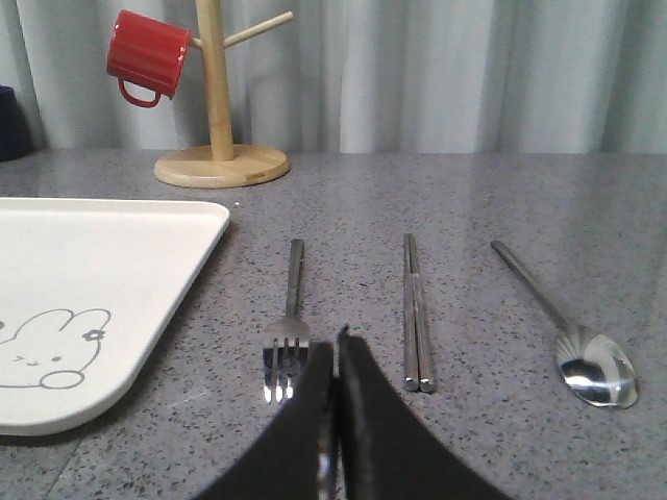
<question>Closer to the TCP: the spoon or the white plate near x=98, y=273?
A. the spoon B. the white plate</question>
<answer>A</answer>
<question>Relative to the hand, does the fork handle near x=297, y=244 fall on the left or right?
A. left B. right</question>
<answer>A</answer>
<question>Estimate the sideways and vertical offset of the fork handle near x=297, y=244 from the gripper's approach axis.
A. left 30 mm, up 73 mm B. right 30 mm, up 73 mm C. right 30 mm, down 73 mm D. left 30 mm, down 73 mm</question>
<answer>D</answer>
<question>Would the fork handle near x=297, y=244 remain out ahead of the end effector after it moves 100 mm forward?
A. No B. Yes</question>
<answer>B</answer>
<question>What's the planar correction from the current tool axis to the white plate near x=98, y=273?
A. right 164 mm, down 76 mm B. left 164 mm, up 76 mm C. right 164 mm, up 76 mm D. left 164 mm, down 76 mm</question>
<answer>D</answer>
